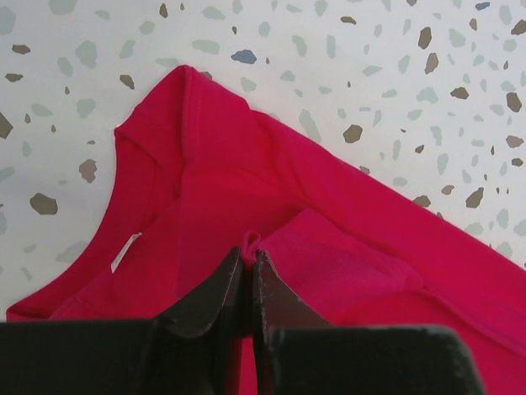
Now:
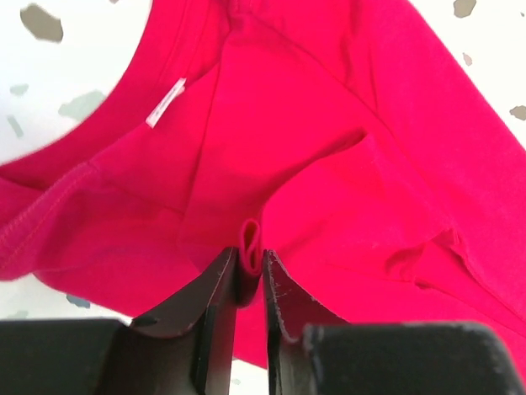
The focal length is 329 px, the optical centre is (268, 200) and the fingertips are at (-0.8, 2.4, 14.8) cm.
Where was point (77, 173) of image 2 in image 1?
[66, 306]
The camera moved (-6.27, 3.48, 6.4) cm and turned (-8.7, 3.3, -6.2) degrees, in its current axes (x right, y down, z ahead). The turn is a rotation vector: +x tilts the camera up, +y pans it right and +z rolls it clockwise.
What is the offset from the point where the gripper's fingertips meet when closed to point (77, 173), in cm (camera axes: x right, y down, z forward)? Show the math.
In image 1: (66, 306)
Lens distortion: small
With the camera's turn undone = (66, 306) rotated by (8.7, -3.3, 6.2) degrees = (38, 233)
Shift in y = 233 - 173 = 60 px
Pixels from centre = 233 - 200 = 33 px
Depth = (focal length * move down - pixels from centre * move ahead) / shift = (329 * 3.48 - 33 * 6.4) / 60 = (1144.92 - 211.2) / 60 = 933.72 / 60 = 15.6 cm
Right of the camera = (x - centre x) * depth / focal length = (77 - 268) * 15.6 / 329 = -9.1 cm
Down from the camera = (y - centre y) * depth / focal length = (173 - 200) * 15.6 / 329 = -1.3 cm
Offset = (right, down, depth) - fingertips = (-9.1, -1.3, 15.6) - (-0.8, 2.4, 14.8) = (-8.3, -3.7, 0.8) cm
Between the fingers? no
